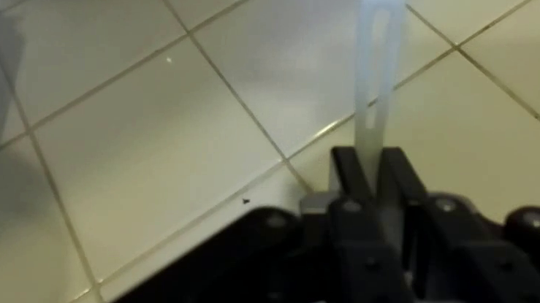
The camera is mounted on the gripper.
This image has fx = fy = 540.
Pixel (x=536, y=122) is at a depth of 26 centimeters.
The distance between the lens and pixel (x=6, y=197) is 30 centimeters.
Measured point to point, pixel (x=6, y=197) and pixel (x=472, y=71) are 26 centimeters apart.
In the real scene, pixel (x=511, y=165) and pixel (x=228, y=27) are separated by 18 centimeters, point to point.
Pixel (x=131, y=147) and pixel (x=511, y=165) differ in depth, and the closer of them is pixel (x=511, y=165).
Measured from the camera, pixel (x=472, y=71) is 28 centimeters away.
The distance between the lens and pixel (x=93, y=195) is 29 centimeters.
